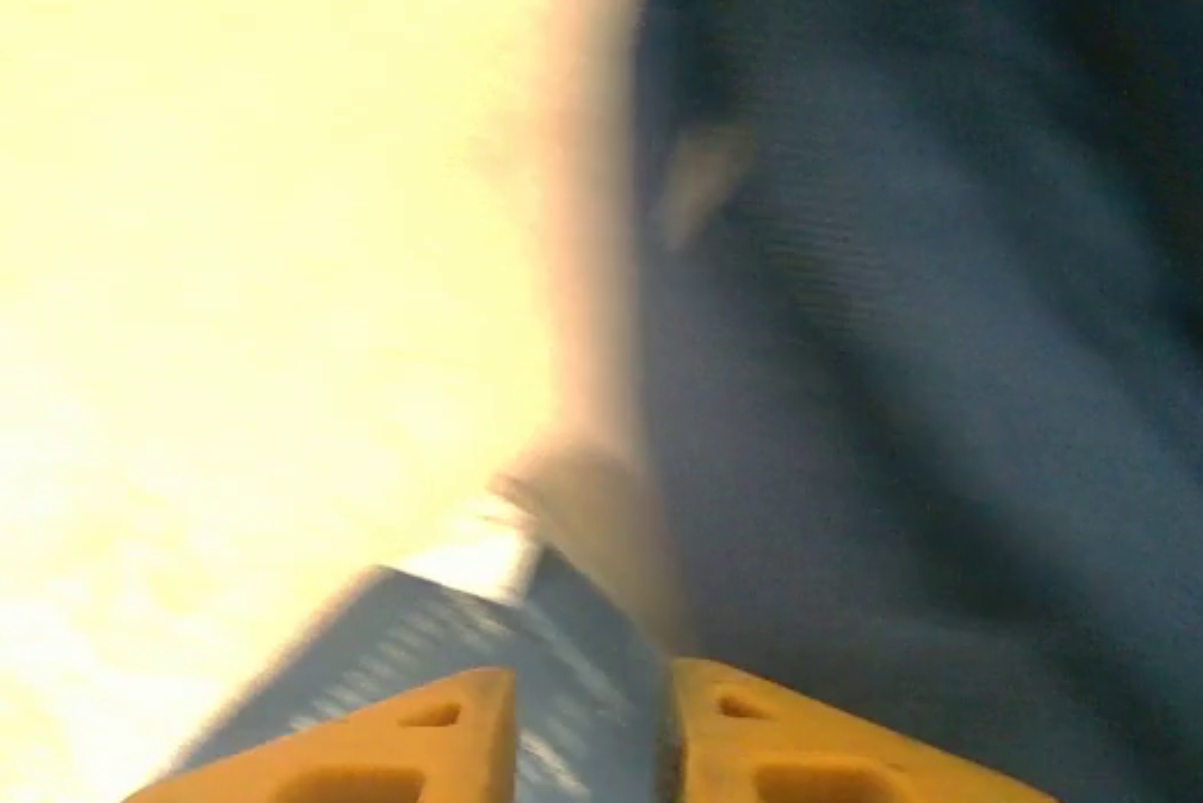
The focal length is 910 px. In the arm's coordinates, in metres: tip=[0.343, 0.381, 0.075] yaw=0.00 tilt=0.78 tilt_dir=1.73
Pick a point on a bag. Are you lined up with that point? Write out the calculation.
Bag: at (961, 292)
Spot straight below the gripper: (649, 690)
Error right in the image: about 0.055 m
Error up in the image: about 0.064 m
Image right, in the arm's axes = (cos(yaw), sin(yaw)) = (cos(0.00), sin(0.00)) = (1.000, 0.000)
Image up, in the arm's axes = (-sin(yaw), cos(yaw)) = (0.000, 1.000)
Move = error right * image right + error up * image up = 0.055 * (1.000, 0.000) + 0.064 * (0.000, 1.000) = (0.055, 0.064) m
New position = tip + move = (0.343, 0.381) + (0.055, 0.064) = (0.398, 0.445) m
Length of the move = sqrt(0.055^2 + 0.064^2) = 0.084 m
Lined up (within 0.02 m)? 0.084 >= 0.02, so no
